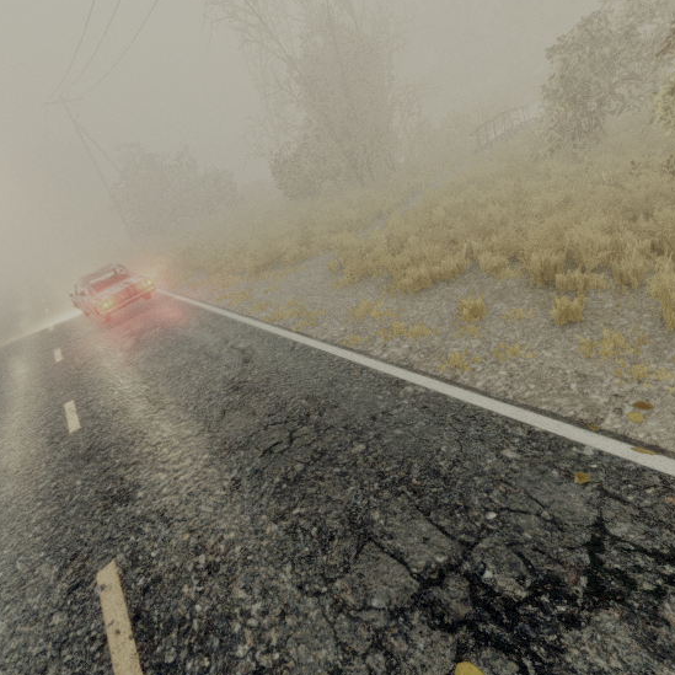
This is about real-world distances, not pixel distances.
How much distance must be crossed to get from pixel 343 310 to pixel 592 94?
28.6ft

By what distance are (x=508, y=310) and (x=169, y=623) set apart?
5266 millimetres

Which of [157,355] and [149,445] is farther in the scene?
[157,355]

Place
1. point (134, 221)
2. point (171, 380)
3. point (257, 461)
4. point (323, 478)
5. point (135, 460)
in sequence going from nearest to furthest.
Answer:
point (323, 478), point (257, 461), point (135, 460), point (171, 380), point (134, 221)

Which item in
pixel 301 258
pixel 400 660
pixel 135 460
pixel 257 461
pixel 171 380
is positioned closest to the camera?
pixel 400 660

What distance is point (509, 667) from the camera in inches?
84.6

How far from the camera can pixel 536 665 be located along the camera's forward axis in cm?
212

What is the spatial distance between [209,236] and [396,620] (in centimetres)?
2113

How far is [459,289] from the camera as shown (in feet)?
22.1

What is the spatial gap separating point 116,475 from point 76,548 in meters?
1.00

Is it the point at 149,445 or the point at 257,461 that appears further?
the point at 149,445

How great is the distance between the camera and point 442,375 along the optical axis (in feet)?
15.8

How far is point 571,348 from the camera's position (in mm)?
4560

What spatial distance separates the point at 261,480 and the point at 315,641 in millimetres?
1650

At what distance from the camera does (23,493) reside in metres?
5.19

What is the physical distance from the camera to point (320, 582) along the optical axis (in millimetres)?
2861

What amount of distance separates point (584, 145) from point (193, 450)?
486 inches

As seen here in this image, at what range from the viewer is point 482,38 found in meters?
33.7

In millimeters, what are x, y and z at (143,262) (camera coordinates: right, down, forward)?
(-11998, -4612, 23916)

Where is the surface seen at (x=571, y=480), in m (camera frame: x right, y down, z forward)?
(1.76, 1.08, 3.01)

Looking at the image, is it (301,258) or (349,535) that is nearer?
(349,535)

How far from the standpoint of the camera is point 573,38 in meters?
10.6
